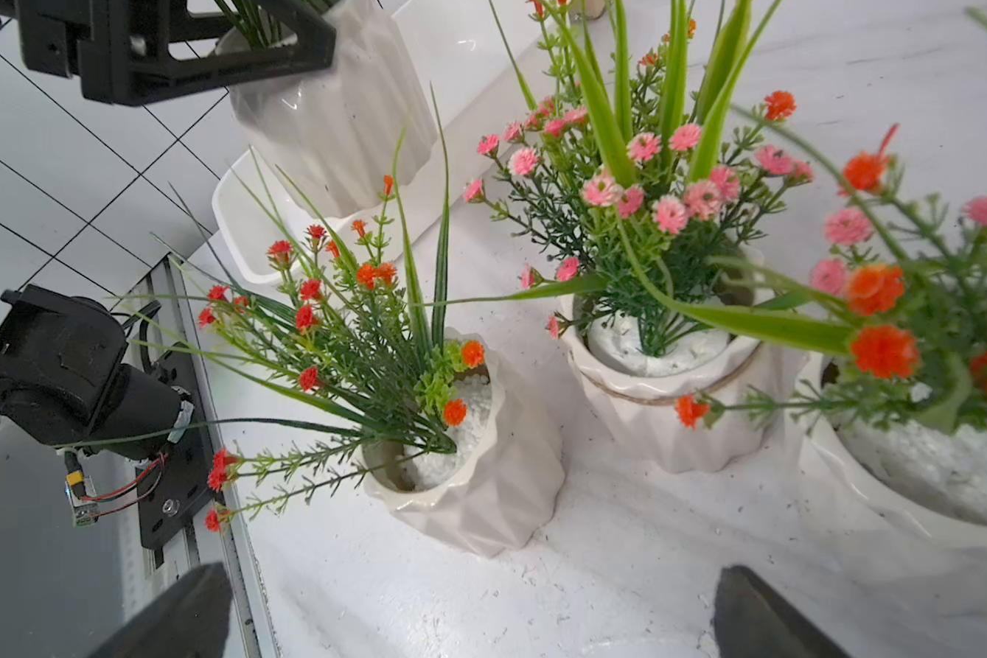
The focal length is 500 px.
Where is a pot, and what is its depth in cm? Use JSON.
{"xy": [492, 505], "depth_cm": 21.9}
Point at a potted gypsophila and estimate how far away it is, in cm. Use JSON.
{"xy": [324, 121], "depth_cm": 22.6}
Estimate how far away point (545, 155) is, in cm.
20.4
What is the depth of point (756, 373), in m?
0.190
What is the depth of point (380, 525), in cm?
30.2
